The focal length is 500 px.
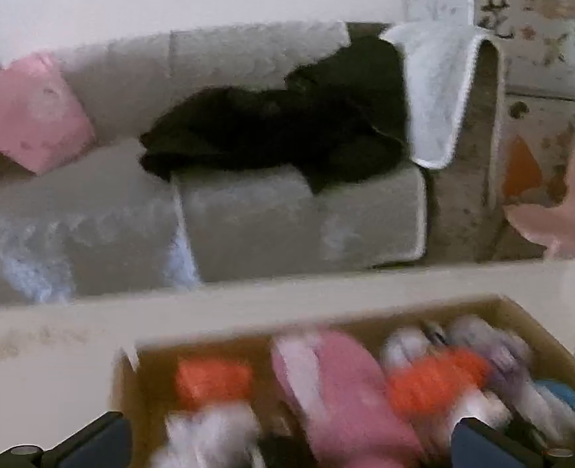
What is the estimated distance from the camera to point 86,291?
1.103 metres

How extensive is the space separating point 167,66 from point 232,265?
0.731m

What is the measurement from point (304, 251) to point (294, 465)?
91.7 centimetres

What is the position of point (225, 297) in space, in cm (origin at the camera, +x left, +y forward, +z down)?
(6.4, 50.8, 6.4)

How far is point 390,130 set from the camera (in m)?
1.153

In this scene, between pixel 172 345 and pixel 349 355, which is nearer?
pixel 349 355

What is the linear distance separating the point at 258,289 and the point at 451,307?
0.678ft

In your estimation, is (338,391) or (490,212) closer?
(338,391)

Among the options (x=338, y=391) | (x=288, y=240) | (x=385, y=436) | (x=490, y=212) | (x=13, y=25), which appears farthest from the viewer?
(x=13, y=25)

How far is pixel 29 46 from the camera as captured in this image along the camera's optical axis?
4.775ft

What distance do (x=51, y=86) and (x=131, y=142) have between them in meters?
0.310

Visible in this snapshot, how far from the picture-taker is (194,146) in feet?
3.623

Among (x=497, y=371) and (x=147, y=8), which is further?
(x=147, y=8)

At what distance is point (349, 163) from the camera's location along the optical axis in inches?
43.85

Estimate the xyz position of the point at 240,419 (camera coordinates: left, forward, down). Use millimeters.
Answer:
(27, 270, 105)

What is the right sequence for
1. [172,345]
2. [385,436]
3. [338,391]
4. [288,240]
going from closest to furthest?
[385,436], [338,391], [172,345], [288,240]

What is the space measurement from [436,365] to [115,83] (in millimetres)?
1448

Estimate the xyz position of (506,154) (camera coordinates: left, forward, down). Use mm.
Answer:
(-644, 1374, -254)

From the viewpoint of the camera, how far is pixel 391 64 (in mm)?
1209

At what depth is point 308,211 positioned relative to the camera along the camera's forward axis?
3.627 feet

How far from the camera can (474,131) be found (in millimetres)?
1127

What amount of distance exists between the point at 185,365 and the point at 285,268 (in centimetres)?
82.2

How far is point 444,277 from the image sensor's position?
533mm
